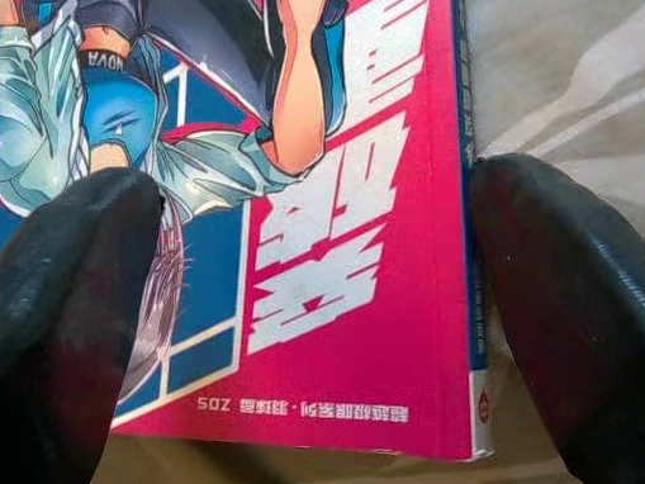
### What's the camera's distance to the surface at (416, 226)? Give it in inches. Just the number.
4.1

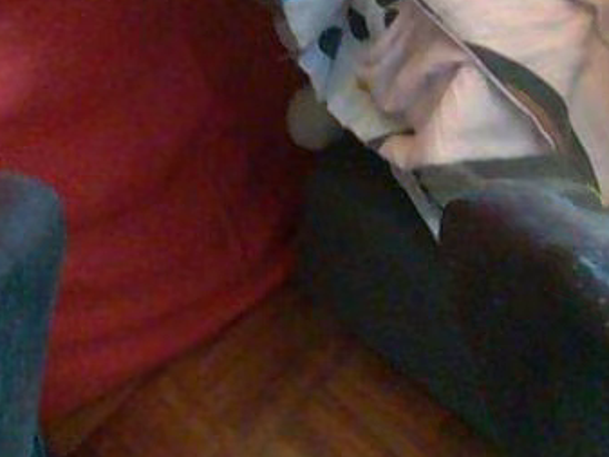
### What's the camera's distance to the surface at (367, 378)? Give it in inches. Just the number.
27.0

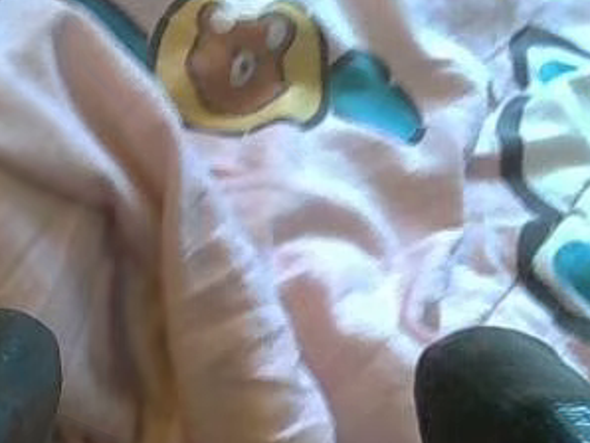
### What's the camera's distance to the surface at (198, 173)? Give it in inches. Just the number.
7.8

